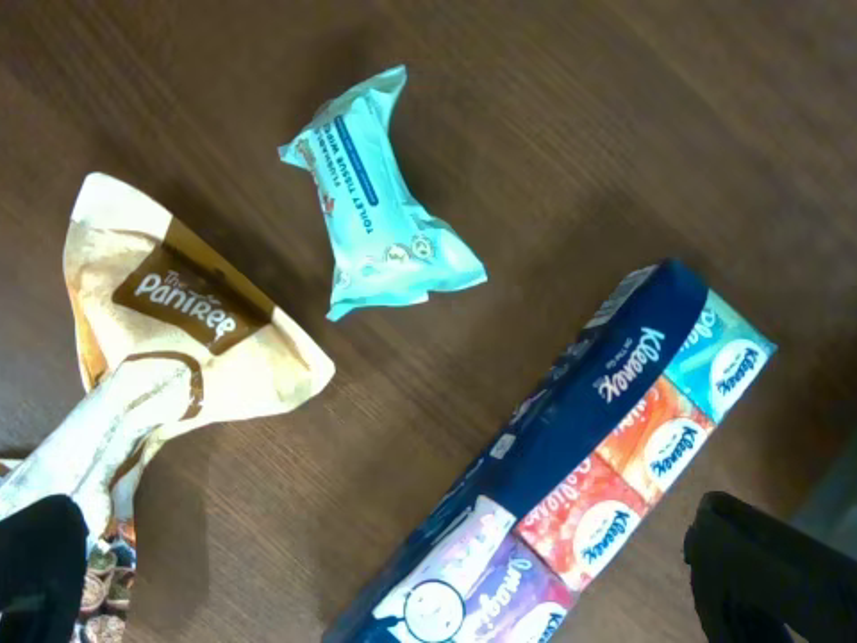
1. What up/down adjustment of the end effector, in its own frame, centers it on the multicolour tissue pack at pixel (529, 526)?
130 millimeters down.
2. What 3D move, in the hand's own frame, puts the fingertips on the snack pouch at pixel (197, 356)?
99 millimeters left / 61 millimeters down / 165 millimeters forward.
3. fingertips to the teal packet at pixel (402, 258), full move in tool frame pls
3 millimeters left / 25 millimeters down / 199 millimeters forward.
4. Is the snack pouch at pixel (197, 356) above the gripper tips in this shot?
Yes.
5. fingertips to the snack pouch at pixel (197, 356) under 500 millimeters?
Yes.
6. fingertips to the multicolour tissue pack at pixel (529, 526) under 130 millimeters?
No.
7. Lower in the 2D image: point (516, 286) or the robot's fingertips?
The robot's fingertips.
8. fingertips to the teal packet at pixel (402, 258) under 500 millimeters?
Yes.
